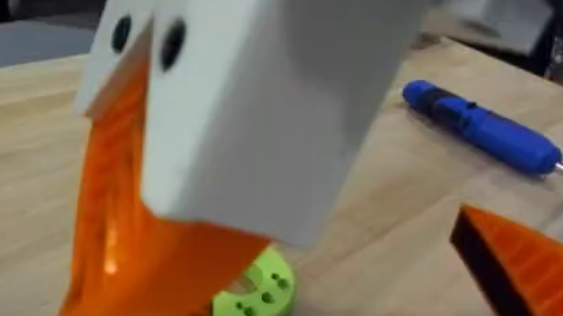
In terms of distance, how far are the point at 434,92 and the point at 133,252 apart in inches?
24.33

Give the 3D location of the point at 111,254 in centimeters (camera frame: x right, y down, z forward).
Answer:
(-4.5, 2.5, 12.5)

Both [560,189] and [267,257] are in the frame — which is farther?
[560,189]

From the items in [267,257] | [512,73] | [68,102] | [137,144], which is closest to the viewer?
[137,144]

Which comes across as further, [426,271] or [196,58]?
[426,271]

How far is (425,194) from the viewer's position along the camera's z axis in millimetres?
537

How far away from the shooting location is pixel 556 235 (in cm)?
52.3

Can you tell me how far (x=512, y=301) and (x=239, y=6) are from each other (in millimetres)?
89

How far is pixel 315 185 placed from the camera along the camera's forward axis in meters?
0.111

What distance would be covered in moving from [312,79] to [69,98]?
0.517 m

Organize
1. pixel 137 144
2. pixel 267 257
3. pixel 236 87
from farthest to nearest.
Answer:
pixel 267 257 → pixel 137 144 → pixel 236 87

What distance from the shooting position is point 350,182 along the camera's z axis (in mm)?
528

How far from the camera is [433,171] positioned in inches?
22.91

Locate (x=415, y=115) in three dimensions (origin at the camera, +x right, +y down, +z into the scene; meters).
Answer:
(0.178, -0.055, 0.696)

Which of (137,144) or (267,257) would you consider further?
(267,257)

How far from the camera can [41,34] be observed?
1.114m

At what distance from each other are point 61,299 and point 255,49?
301mm

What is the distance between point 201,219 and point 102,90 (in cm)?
7.7

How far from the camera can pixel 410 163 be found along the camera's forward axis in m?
0.586

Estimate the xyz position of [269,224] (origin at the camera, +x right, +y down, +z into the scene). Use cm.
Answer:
(-0.3, 1.5, 10.8)

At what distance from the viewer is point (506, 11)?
0.368 feet

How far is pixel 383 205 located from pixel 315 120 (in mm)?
415

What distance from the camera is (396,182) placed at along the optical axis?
54.6 cm
